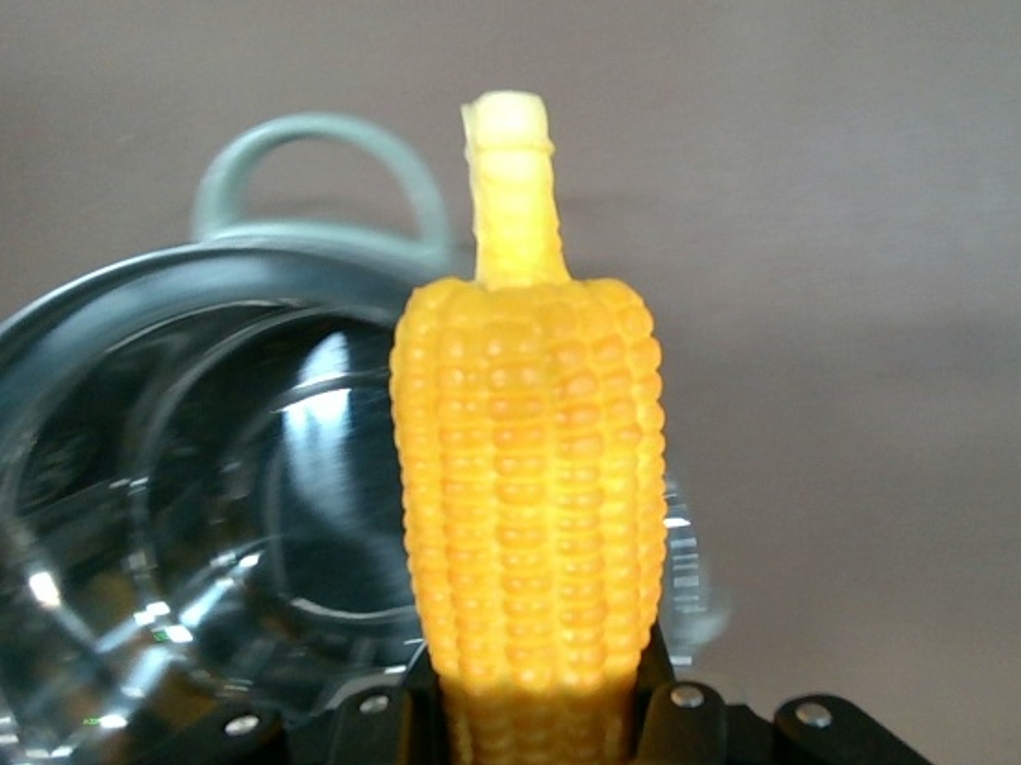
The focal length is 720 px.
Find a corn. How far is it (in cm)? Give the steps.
Location: (525, 365)
Edges: (400, 456), (661, 451)
Apparent span = √((661 − 400)² + (456 − 451)²) = 261 px
Physical span ≈ 4.2 cm
Distance = focal length × physical span / apparent span = 720 × 4.2 / 261 = 11.6 cm
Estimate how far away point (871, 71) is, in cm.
31.9
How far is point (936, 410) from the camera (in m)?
0.343
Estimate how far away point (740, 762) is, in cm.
10.6
